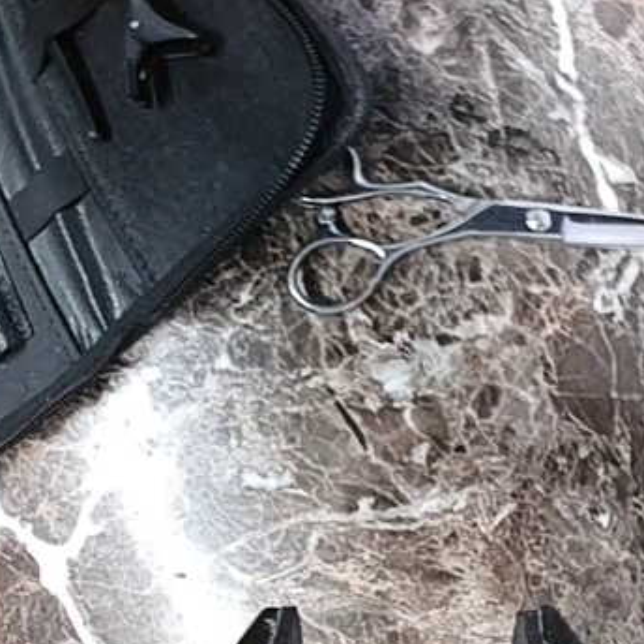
Query: Is the scissors @ 487,218 closer to the image's left edge than to its right edge?
Options: yes | no
Result: no
Query: If the black case @ 72,216 swapped spots with whatever lies at the centre of the frame, would the black case @ 72,216 head right or left?
Options: right | left
Result: right
Query: If the robot kept only the left half of the image, would the part of the black case @ 72,216 still be visible?
Options: no | yes
Result: yes
